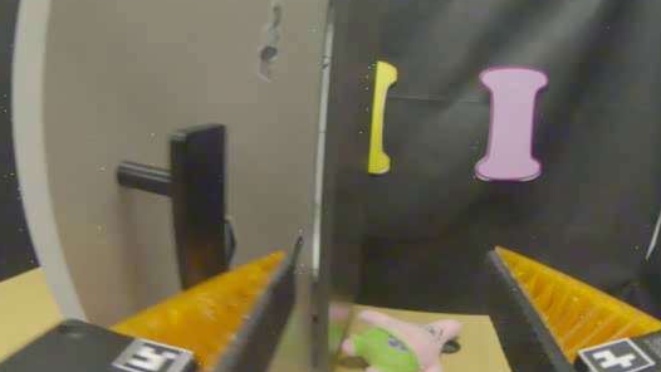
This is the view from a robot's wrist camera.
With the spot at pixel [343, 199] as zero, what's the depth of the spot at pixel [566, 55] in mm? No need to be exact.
277

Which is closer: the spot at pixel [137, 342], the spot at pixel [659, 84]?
spot at pixel [137, 342]

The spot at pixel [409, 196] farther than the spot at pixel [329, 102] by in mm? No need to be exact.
594

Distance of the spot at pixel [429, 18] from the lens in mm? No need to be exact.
887

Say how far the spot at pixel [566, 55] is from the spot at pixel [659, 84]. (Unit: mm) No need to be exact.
287

